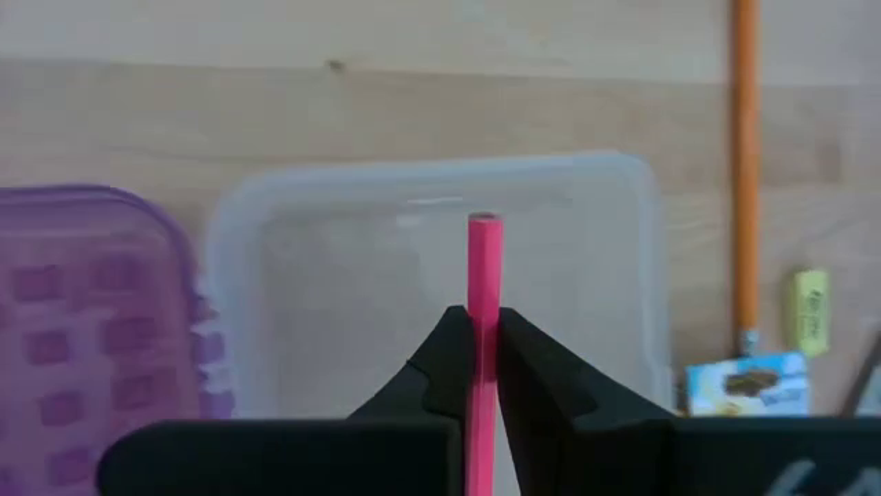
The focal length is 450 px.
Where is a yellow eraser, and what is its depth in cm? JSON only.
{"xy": [808, 310], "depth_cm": 22.4}
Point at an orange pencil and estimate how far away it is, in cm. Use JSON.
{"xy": [748, 145], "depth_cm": 20.1}
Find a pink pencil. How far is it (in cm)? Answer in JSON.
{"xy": [485, 222], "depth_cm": 9.4}
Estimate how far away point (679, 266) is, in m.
0.196
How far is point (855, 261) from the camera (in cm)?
24.0
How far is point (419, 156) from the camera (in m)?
0.150
